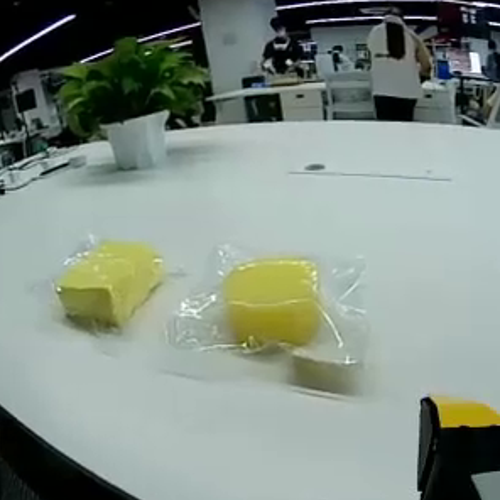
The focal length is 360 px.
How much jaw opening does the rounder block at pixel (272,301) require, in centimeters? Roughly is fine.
7 cm.
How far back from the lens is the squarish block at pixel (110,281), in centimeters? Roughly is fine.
31 cm.
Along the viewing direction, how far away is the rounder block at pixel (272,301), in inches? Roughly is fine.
10 in.
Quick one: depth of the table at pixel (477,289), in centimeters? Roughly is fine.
26 cm.
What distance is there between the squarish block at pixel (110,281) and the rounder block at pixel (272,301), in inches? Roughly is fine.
6 in.
